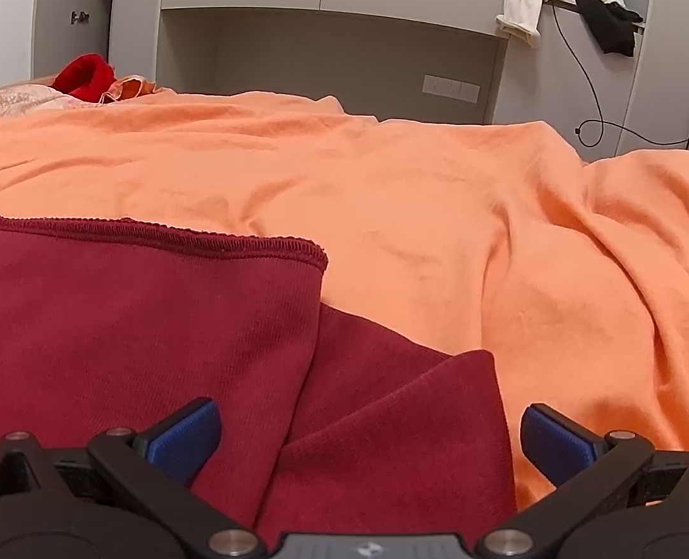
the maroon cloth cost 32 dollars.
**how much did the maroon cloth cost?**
it cost 32 dollars.

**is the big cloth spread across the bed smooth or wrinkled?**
it's wrinkled, with lots of soft folds.

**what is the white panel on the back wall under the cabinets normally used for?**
it looks like a switch or socket panel, normally used for controlling or supplying electricity.

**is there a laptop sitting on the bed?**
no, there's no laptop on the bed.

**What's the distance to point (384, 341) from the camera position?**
177 mm

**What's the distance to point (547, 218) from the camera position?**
290 mm

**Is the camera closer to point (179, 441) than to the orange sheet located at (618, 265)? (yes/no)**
Yes

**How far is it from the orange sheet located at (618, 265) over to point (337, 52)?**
2111 mm

